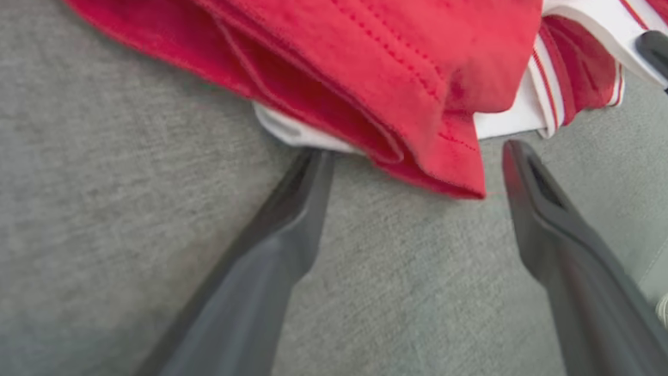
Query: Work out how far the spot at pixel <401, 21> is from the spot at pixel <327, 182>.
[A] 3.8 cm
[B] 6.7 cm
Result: [A] 3.8 cm
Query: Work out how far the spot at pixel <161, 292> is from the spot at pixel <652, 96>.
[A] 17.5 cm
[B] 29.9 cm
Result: [B] 29.9 cm
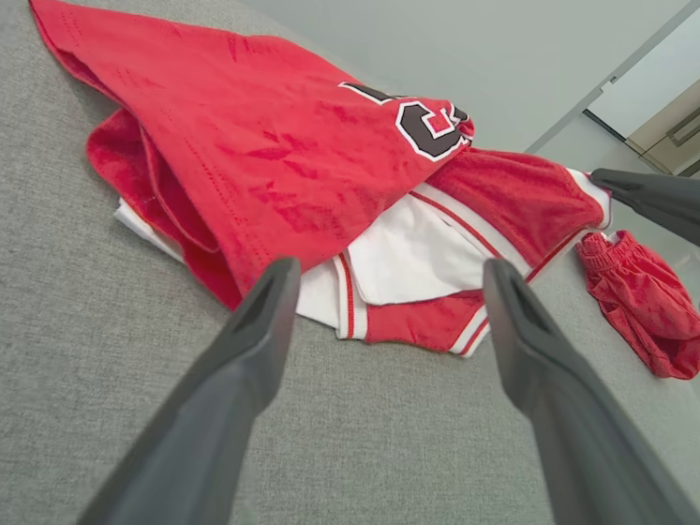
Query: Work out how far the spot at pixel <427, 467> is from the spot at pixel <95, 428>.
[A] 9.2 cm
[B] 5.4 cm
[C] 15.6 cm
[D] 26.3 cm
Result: [C] 15.6 cm
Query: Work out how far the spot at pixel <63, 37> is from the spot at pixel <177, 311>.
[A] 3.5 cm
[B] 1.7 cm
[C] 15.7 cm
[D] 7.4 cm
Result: [C] 15.7 cm
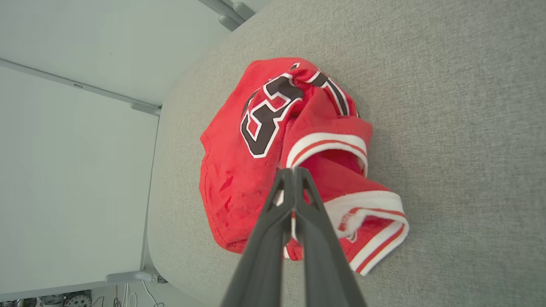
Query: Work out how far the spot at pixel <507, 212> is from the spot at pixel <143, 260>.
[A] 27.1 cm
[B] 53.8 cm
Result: [B] 53.8 cm
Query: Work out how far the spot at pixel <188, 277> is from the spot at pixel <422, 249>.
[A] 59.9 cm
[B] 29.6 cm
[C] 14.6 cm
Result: [B] 29.6 cm
